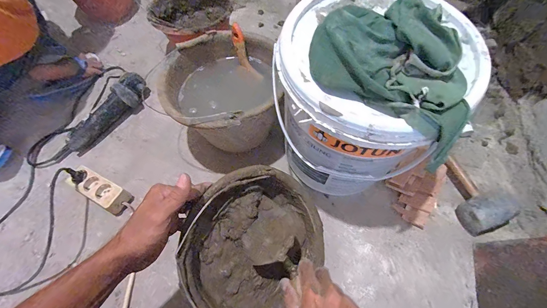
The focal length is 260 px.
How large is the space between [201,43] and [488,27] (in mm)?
959

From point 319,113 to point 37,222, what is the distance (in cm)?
74.0

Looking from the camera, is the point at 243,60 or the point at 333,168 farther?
the point at 243,60

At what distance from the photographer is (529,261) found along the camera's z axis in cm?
46.6

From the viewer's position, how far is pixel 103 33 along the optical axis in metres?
1.04

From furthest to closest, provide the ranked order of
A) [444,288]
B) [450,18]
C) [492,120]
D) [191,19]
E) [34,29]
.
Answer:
[191,19]
[492,120]
[34,29]
[444,288]
[450,18]

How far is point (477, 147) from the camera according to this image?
2.295 feet

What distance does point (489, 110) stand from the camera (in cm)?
75.8

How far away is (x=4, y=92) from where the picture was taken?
666 millimetres

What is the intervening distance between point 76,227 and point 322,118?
0.65 metres

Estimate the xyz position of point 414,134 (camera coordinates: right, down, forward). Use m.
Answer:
(0.181, -0.025, 0.333)

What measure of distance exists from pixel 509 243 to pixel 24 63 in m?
1.18

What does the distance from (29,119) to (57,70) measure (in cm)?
16.9

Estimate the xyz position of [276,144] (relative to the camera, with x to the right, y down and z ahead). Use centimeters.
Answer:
(0.8, -2.4, 69.7)

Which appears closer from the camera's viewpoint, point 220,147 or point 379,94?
point 379,94

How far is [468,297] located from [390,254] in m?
0.16

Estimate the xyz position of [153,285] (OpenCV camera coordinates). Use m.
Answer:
(-0.258, 0.284, 0.562)

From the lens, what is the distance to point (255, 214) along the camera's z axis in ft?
1.46

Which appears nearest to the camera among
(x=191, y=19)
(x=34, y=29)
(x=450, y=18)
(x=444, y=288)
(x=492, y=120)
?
(x=450, y=18)

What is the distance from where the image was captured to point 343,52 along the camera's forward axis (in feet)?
1.13

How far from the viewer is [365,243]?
0.59m

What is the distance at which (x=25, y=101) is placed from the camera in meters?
0.73
